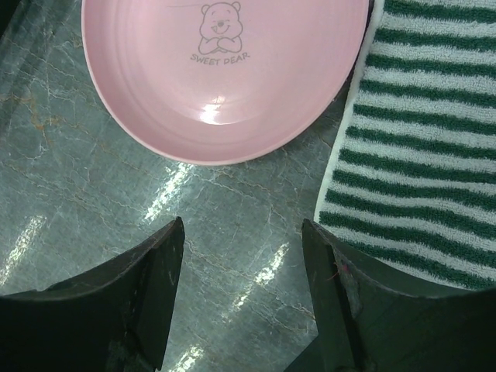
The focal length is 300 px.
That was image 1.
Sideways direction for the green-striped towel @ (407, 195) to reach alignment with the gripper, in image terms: left.
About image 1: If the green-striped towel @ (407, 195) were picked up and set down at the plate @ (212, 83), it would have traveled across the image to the left.
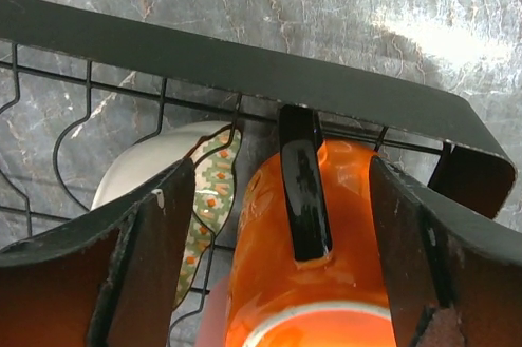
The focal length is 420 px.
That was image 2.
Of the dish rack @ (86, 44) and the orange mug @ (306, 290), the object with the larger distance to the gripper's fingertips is the dish rack.
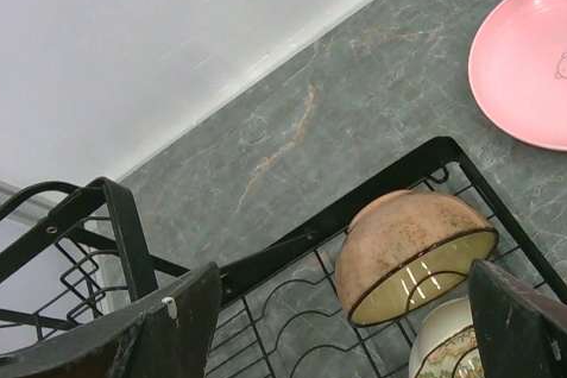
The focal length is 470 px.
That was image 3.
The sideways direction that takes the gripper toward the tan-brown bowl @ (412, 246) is right.
